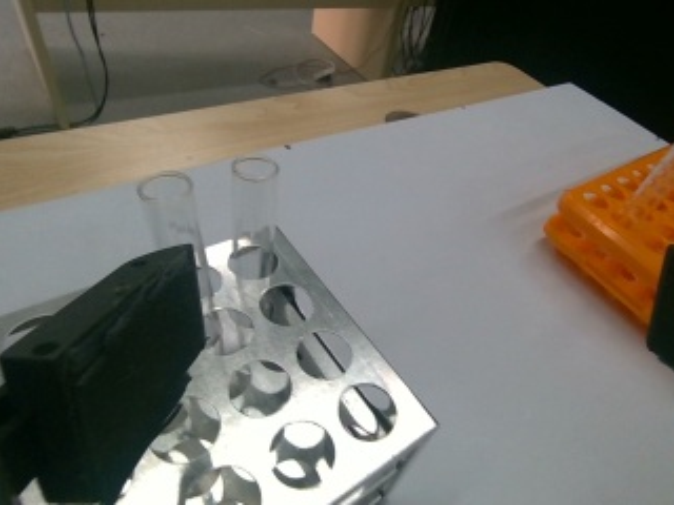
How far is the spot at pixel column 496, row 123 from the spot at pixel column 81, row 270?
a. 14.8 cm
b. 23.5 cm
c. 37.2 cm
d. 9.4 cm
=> c
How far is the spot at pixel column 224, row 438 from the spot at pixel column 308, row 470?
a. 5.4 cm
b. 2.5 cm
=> b
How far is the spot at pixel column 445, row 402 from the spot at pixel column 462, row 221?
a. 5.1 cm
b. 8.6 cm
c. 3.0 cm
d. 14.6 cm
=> d
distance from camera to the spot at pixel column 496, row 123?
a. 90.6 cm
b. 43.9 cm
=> b
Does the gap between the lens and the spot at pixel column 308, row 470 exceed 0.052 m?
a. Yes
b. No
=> a
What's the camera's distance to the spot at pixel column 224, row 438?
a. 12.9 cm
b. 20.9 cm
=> a
